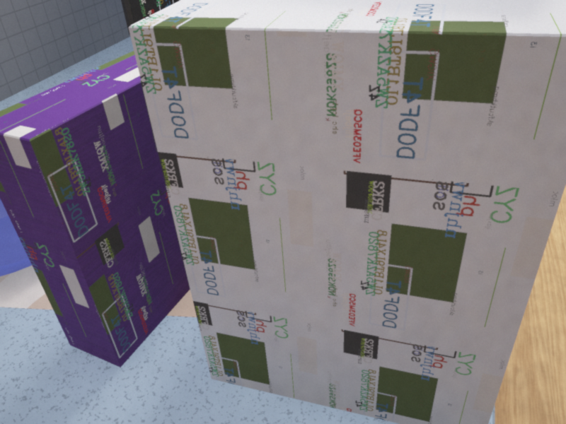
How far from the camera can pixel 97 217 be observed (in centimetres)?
34.2

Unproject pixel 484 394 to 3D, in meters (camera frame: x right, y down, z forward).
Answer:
(0.125, 0.114, 0.303)

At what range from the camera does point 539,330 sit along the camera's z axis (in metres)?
1.496

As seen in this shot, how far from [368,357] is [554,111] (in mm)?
188

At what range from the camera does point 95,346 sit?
1.311ft

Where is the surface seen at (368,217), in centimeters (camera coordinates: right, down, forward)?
(4.4, 0.3, 25.2)

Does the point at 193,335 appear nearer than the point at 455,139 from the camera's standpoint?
No

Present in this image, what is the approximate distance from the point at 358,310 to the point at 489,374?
87 millimetres

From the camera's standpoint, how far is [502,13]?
0.208m

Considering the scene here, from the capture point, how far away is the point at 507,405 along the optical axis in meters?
1.298

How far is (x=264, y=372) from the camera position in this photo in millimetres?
359

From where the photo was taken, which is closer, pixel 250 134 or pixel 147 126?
pixel 250 134

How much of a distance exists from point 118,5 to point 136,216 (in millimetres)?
1011

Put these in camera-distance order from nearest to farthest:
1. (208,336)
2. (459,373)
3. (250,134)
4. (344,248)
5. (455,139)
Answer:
(455,139) → (250,134) → (344,248) → (459,373) → (208,336)

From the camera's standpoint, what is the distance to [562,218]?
1946mm

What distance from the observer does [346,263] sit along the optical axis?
27.5 centimetres

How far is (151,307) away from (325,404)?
6.66 inches
